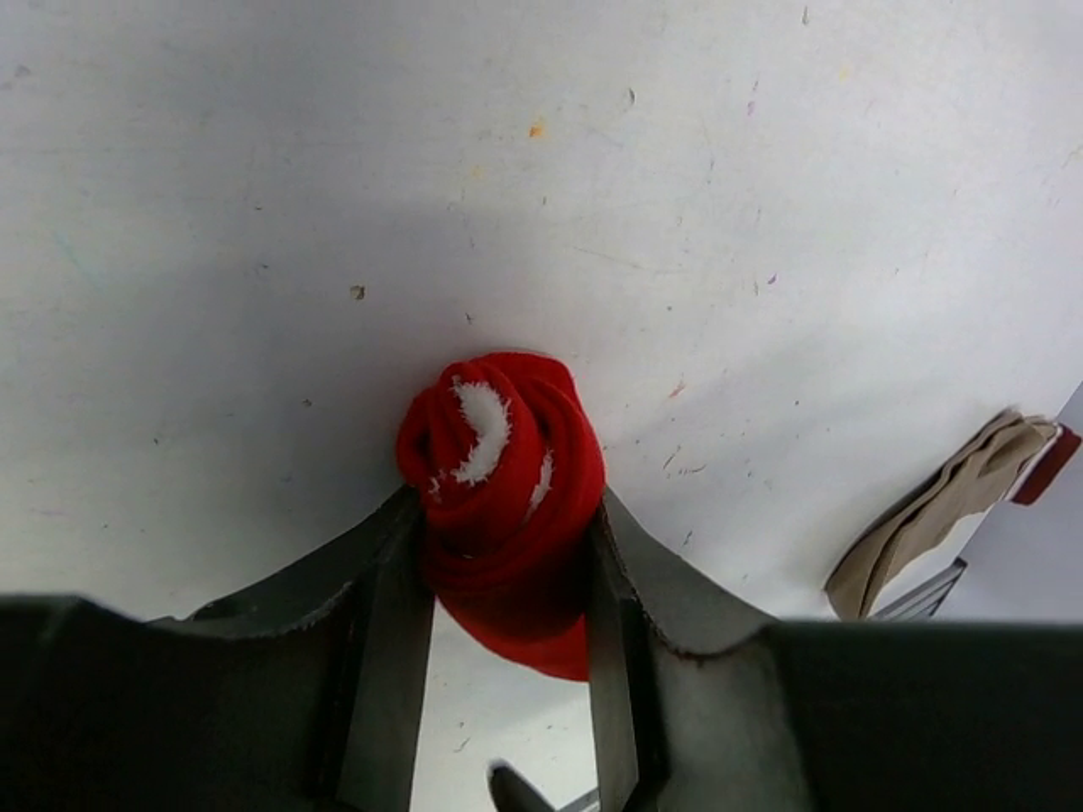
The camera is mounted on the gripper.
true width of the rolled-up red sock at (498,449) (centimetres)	3
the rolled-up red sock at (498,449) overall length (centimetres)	6
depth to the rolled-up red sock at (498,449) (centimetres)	12
